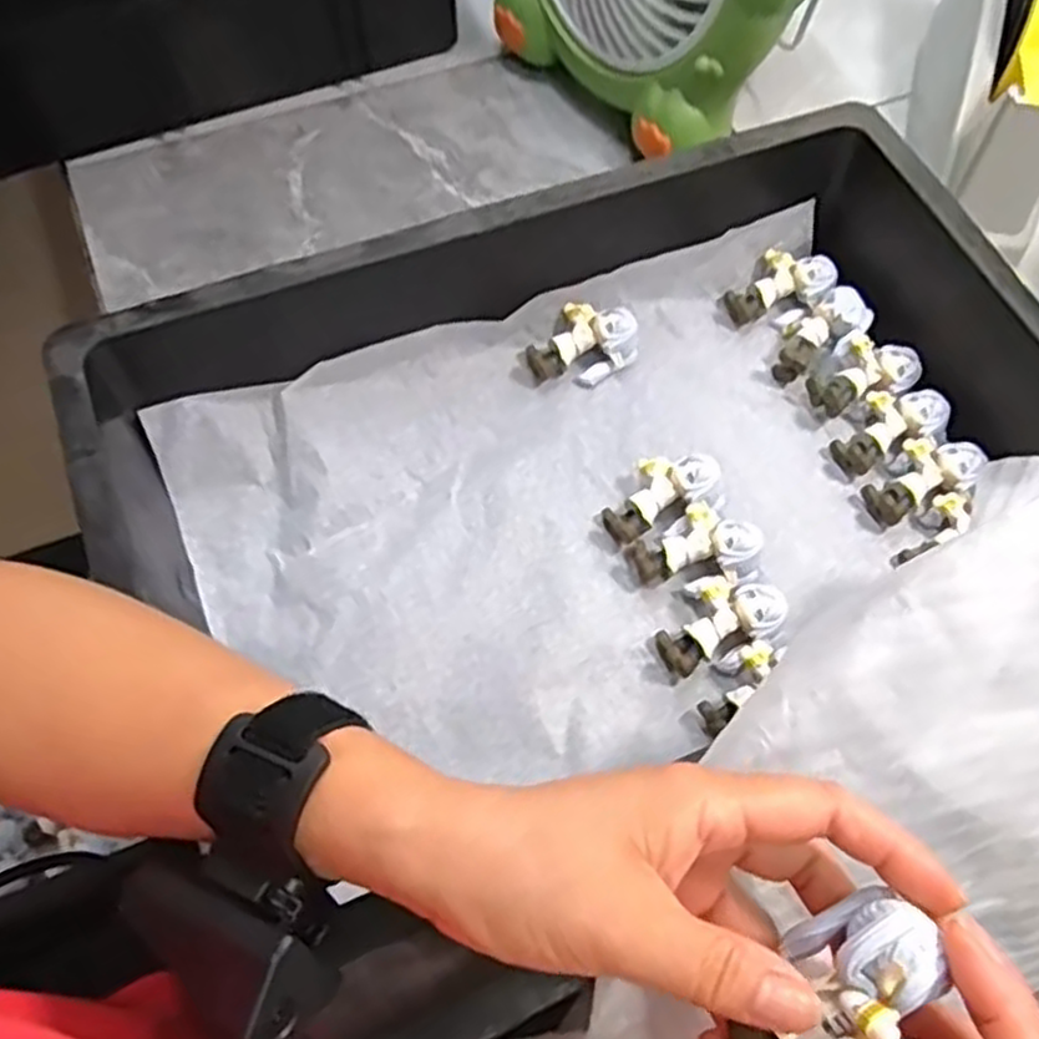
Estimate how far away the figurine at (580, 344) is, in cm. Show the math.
Edges: (524, 352), (635, 352)
Physical size ≈ 6.4 cm
Size in pixels = 635 − 524 = 111 px
Focal length ≈ 850 px
Depth = focal length × physical size / size in pixels = 850 × 6.4 / 111 = 49.0 cm
